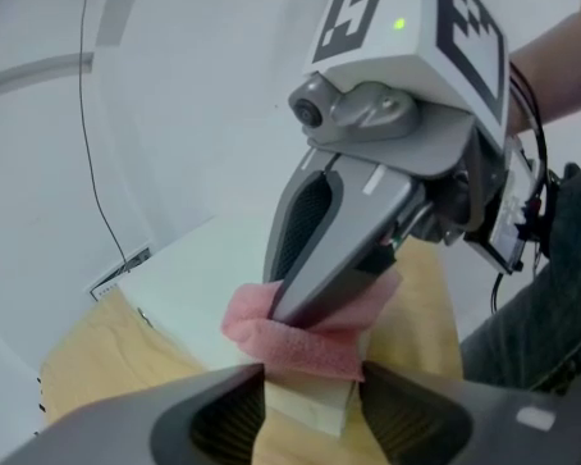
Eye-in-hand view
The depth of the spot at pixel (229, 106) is 444 millimetres.
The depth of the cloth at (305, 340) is 99 millimetres.
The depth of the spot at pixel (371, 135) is 91 millimetres.
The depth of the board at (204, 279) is 196 millimetres.
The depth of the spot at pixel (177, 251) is 271 millimetres.
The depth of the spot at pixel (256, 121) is 433 millimetres.
